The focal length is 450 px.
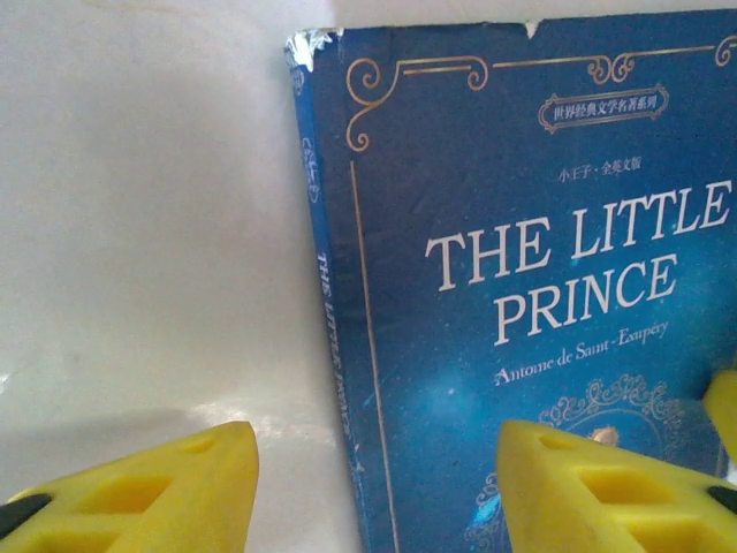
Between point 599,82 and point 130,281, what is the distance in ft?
0.370

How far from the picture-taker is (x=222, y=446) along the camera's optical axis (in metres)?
0.080

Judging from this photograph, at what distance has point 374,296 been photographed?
10.1 centimetres

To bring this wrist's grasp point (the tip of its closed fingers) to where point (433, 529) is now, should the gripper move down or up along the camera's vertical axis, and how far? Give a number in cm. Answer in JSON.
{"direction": "down", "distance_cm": 3.9}

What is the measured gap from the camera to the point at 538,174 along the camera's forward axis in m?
0.106

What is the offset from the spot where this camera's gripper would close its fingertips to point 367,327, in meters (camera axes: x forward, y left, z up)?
(0.009, 0.002, 0.023)

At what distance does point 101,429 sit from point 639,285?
5.64 inches

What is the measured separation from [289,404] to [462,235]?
0.059 meters

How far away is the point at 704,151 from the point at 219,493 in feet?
0.475

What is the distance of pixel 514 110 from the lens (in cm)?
9.9

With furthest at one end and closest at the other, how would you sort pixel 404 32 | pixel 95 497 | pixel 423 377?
pixel 423 377
pixel 404 32
pixel 95 497

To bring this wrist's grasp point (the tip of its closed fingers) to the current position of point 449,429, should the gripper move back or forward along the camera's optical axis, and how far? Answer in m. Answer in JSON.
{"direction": "forward", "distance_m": 0.026}

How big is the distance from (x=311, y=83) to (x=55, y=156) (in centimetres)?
4.8

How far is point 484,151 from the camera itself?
3.91 inches

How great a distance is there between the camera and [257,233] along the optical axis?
0.098 meters

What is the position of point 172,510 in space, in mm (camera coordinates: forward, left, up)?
(61, 27, -32)

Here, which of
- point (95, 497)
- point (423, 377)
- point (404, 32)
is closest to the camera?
point (95, 497)

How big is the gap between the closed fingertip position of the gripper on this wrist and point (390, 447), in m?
0.024

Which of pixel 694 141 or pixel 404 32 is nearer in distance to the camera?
pixel 404 32

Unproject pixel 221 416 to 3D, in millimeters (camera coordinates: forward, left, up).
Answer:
(106, 35, -33)

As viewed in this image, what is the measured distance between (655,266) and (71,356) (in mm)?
150

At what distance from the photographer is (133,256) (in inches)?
3.53

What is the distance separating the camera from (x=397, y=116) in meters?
0.090

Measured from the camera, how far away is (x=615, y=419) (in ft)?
0.475

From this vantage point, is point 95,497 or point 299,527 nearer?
point 95,497

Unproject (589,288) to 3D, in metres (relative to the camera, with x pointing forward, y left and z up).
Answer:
(0.123, -0.060, -0.003)
